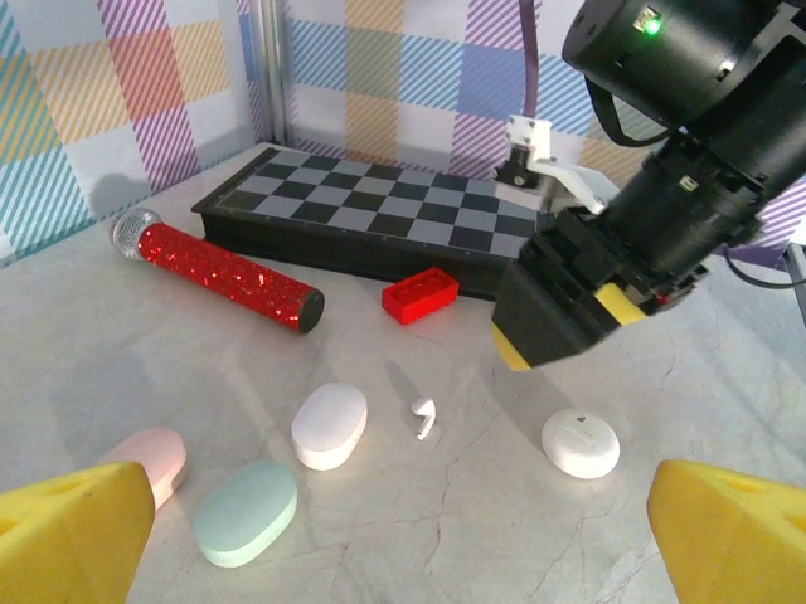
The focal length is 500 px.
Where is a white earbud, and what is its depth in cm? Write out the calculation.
Pixel: (427, 413)
Endpoints: (422, 399), (428, 433)
Apparent span = sqrt((428 - 422)**2 + (433 - 399)**2) = 35 px
Real span ~ 2.3 cm
Depth = focal length * real span / apparent span = 500 * 2.3 / 35 = 32.9 cm
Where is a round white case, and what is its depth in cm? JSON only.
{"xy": [579, 443], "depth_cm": 31.8}
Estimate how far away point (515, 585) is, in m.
0.265
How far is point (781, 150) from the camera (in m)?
0.206
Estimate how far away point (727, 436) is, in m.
0.353
